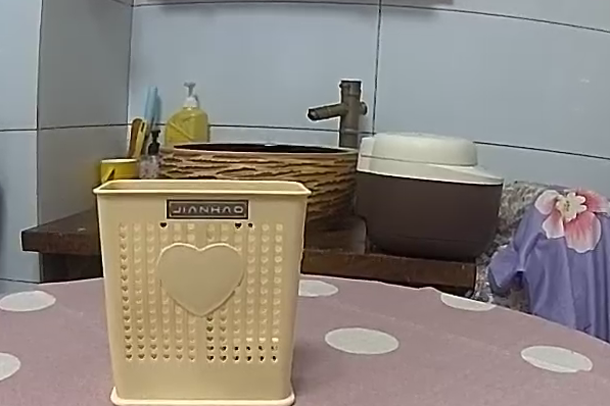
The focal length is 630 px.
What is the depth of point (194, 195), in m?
0.397
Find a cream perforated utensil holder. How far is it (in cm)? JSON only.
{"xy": [202, 297], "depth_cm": 41.9}
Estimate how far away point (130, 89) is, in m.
1.438
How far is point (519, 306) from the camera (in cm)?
94.0
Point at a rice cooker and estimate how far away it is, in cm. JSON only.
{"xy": [427, 195], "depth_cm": 91.4}
